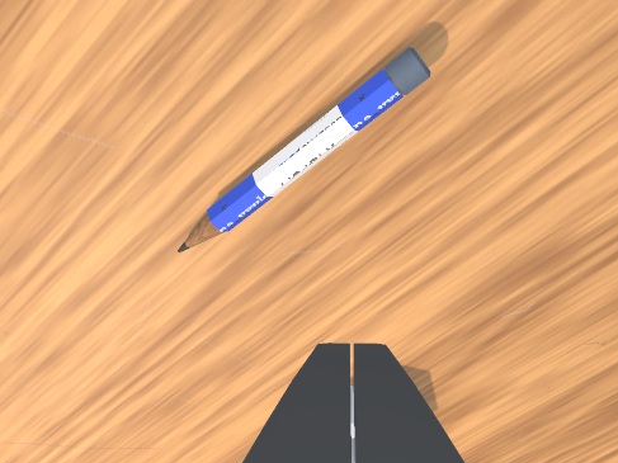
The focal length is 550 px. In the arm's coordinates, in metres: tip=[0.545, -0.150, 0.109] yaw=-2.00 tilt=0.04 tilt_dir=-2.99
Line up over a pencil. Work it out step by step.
Pencil: at (312, 145)
Going straight down, the gripper lands at: (343, 164)
Error right in the picture ≈ -0.009 m
Error up in the picture ≈ 0.011 m
Picture right, in the arm's axes = (cos(yaw), sin(yaw)) = (cos(-2.00), sin(-2.00)) = (-0.416, -0.909)
Picture up, in the arm's axes = (-sin(yaw), cos(yaw)) = (0.909, -0.416)
Move = error right × picture right + error up × picture up = -0.009 × (-0.416, -0.909) + 0.011 × (0.909, -0.416) = (0.014, 0.004) m
Goal = tip + move = (0.545, -0.150) + (0.014, 0.004) = (0.559, -0.146) m
Distance to move = √(0.014² + 0.004²) = 0.015 m
Lined up already (within 0.02 m)? 0.015 < 0.02, so yes
